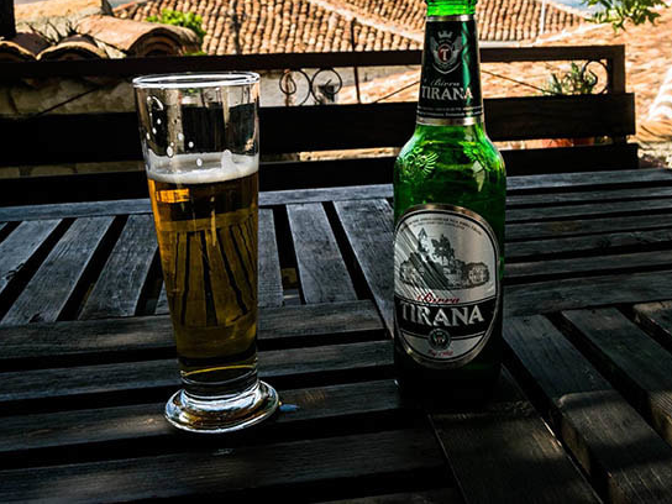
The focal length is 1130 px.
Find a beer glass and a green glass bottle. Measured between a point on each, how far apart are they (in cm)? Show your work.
Beer glass: at (208, 239), depth ≈ 66.4 cm
Green glass bottle: at (450, 216), depth ≈ 66.3 cm
Offset in the image plane ≈ 14.3 cm
Depth offset = 66.4 - 66.3 = 0.1 cm
Total distance = sqrt(offset in the image plane^2 + depth offset^2) = sqrt(14.3^2 + 0.1^2) = 14.3 cm
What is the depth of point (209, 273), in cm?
66.4
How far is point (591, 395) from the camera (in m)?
0.685
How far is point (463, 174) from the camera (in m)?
0.684
